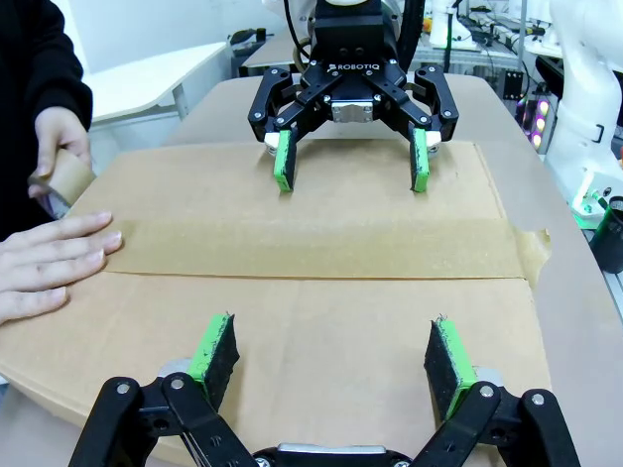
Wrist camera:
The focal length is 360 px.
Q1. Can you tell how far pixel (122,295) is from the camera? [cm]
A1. 19.5 cm.

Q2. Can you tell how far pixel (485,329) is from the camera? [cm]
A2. 15.5 cm.

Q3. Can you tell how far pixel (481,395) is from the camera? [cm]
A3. 9.1 cm.

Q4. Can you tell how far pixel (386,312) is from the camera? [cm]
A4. 17.3 cm.

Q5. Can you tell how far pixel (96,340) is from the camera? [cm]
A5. 16.8 cm.

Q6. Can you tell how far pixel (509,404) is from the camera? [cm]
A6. 9.2 cm.

